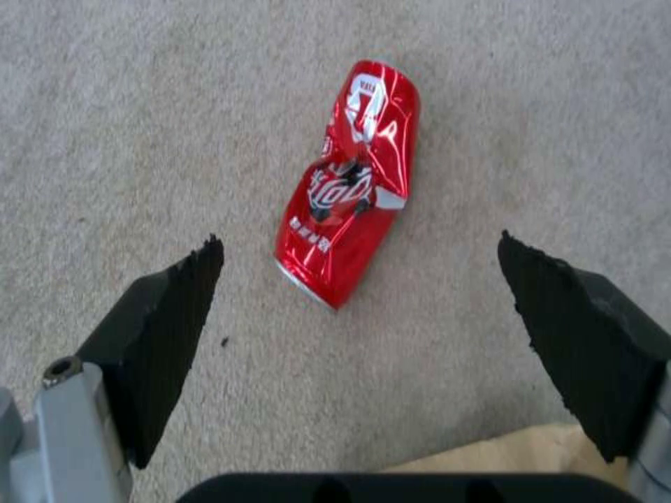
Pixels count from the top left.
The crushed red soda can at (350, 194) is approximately 62 millimeters in width.
